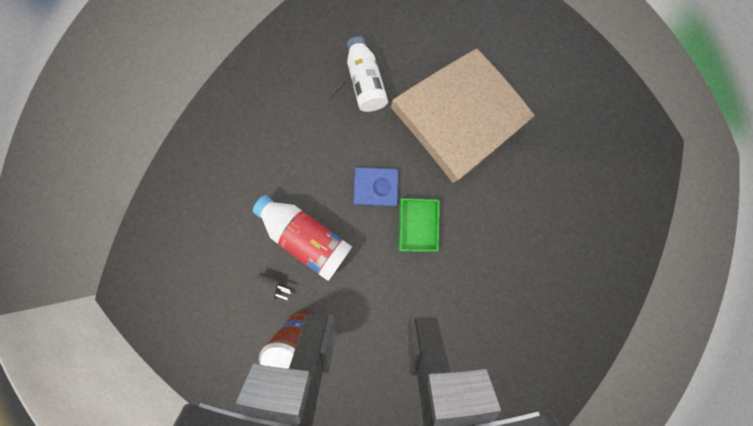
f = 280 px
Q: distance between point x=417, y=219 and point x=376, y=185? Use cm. Around 8 cm
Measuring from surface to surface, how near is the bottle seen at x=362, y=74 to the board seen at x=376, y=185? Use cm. Around 9 cm
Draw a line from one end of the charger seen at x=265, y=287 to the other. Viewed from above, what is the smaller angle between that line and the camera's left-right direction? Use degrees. Around 17 degrees
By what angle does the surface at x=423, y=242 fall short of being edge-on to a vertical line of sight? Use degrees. Around 90 degrees
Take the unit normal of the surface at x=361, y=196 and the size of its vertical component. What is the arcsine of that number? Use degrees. Around 90 degrees
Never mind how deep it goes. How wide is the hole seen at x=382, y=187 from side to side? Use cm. Around 3 cm
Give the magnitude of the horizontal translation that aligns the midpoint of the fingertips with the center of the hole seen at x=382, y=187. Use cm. Around 11 cm
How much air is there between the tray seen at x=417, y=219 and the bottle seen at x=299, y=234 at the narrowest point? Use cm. Around 7 cm
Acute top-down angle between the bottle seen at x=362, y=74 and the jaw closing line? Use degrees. Around 75 degrees
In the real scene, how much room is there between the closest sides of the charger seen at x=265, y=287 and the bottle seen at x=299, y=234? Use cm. Around 5 cm
